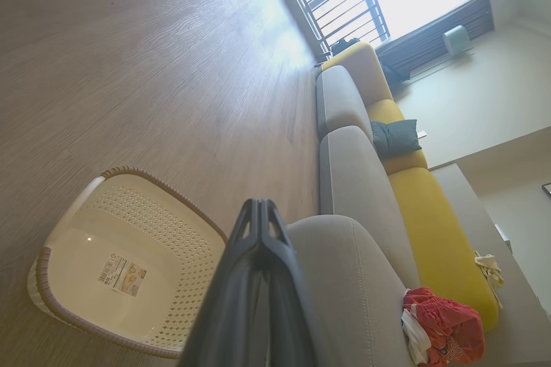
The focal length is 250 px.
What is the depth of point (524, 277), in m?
1.243
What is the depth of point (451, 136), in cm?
217.7
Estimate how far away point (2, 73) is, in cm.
42.3
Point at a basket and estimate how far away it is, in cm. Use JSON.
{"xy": [121, 271], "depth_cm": 45.9}
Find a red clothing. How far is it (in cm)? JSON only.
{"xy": [448, 319], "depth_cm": 54.8}
